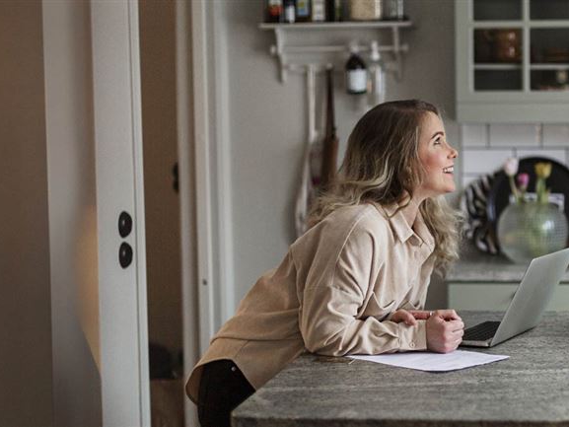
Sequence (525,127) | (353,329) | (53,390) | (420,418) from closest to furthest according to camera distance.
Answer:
(420,418) → (353,329) → (53,390) → (525,127)

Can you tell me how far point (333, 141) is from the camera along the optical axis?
163 inches

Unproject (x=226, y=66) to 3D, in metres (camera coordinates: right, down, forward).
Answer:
(-0.23, -0.58, 4.26)

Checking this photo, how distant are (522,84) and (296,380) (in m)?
2.29

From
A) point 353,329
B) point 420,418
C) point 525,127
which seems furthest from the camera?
point 525,127

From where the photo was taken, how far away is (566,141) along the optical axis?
410cm

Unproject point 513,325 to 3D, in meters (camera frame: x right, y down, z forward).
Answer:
(0.44, 0.22, 2.05)

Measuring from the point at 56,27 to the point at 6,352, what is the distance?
0.82m

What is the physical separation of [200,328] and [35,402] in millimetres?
1471

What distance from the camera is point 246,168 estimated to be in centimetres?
432

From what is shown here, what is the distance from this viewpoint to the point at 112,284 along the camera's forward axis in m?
2.85

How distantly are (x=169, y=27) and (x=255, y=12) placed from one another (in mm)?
756

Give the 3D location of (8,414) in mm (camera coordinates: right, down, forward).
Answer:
(-699, 512, 2796)

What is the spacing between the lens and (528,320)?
214 cm

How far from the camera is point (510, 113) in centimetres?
377

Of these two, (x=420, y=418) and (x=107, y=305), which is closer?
(x=420, y=418)

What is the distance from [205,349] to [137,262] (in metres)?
1.22

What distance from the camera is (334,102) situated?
4.22 meters

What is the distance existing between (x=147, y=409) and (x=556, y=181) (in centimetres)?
188

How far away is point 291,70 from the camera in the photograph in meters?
4.22

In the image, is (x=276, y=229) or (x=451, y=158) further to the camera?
(x=276, y=229)

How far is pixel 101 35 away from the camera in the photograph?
2789 millimetres

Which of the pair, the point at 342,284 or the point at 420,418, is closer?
the point at 420,418
